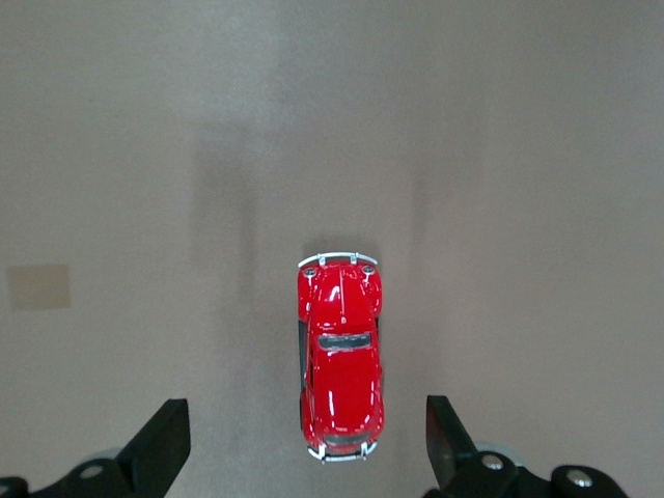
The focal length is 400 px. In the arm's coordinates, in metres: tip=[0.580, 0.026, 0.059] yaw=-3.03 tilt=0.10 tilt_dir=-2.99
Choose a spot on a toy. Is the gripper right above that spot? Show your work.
Toy: pixel (341, 354)
Where the gripper would land: (307, 369)
Gap right in the picture: about 0.017 m
Gap up in the picture: about 0.009 m
Picture right, in the arm's axes = (cos(yaw), sin(yaw)) = (cos(-3.03), sin(-3.03)) = (-0.994, -0.111)
Picture up, in the arm's axes = (-sin(yaw), cos(yaw)) = (0.111, -0.994)
Move = gap right * picture right + gap up * picture up = 0.017 * (-0.994, -0.111) + 0.009 * (0.111, -0.994) = (-0.016, -0.011) m
New position = tip + move = (0.580, 0.026) + (-0.016, -0.011) = (0.564, 0.015) m
Length of the move = sqrt((-0.016)^2 + (-0.011)^2) = 0.019 m
Lined up (within 0.02 m)? 0.019 < 0.02, so yes
